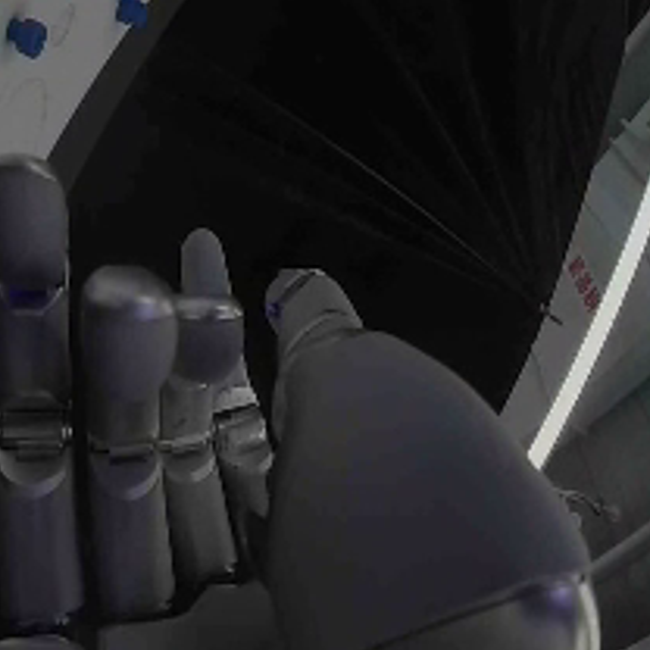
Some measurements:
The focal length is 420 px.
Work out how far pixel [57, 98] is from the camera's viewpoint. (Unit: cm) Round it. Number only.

23

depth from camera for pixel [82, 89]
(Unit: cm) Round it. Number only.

27

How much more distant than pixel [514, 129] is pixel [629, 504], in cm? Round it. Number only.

116

